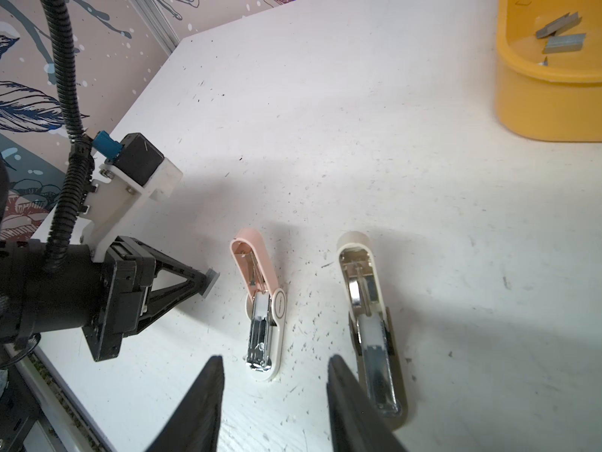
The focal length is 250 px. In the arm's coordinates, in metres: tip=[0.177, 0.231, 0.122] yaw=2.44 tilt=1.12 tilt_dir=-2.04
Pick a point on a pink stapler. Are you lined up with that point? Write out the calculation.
Pink stapler: pixel (264, 295)
Going straight down, the gripper lands at: (341, 385)
Offset right in the image: about -0.049 m
Offset up in the image: about 0.061 m
Image right, in the arm's axes = (cos(yaw), sin(yaw)) = (cos(2.44), sin(2.44)) = (-0.764, 0.645)
Image up, in the arm's axes = (-sin(yaw), cos(yaw)) = (-0.645, -0.764)
Move = offset right * image right + offset up * image up = -0.049 * (-0.764, 0.645) + 0.061 * (-0.645, -0.764) = (-0.002, -0.078) m
Goal = tip + move = (0.177, 0.231) + (-0.002, -0.078) = (0.175, 0.153) m
Length of the move = sqrt((-0.002)^2 + (-0.078)^2) = 0.078 m
Lined up (within 0.02 m)? 0.078 >= 0.02, so no
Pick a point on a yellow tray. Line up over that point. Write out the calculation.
Yellow tray: pixel (573, 99)
Going straight down, the gripper lands at: (341, 385)
Offset right in the image: about 0.179 m
Offset up in the image: about 0.135 m
Image right, in the arm's axes = (cos(yaw), sin(yaw)) = (cos(2.44), sin(2.44)) = (-0.764, 0.645)
Image up, in the arm's axes = (-sin(yaw), cos(yaw)) = (-0.645, -0.764)
Move = offset right * image right + offset up * image up = 0.179 * (-0.764, 0.645) + 0.135 * (-0.645, -0.764) = (-0.224, 0.012) m
Goal = tip + move = (0.177, 0.231) + (-0.224, 0.012) = (-0.047, 0.243) m
Length of the move = sqrt((-0.224)^2 + 0.012^2) = 0.224 m
Lined up already (within 0.02 m)? 0.224 >= 0.02, so no
